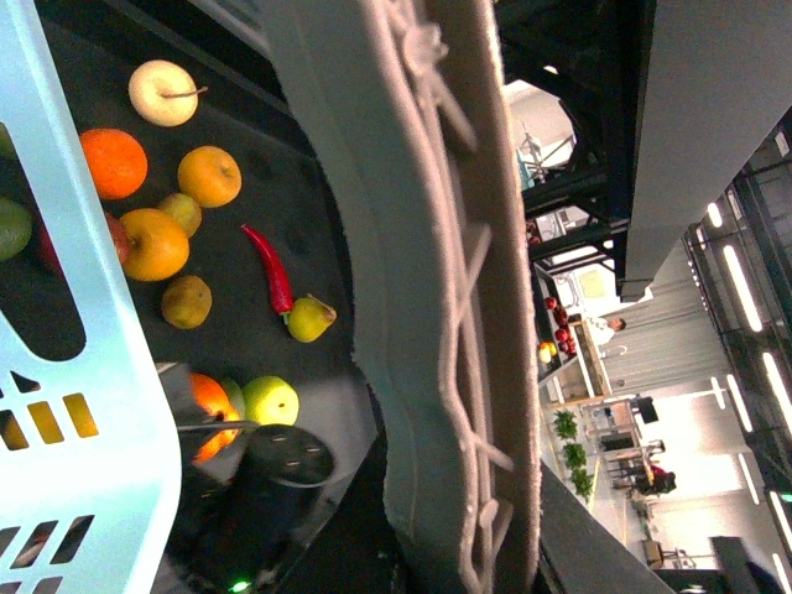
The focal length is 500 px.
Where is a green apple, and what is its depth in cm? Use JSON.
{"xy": [270, 399], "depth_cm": 62.9}
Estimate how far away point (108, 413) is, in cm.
22.0
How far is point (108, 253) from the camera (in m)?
0.205
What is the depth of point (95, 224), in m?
0.205
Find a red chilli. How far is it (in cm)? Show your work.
Position in the image: (281, 300)
Edges: (255, 230), (288, 312)
Size in pixels = √((288 - 255)² + (312 - 230)²) = 88 px
Real size ≈ 13.7 cm
Depth = focal length · real size / size in pixels = 500 · 13.7 / 88 = 77.8 cm
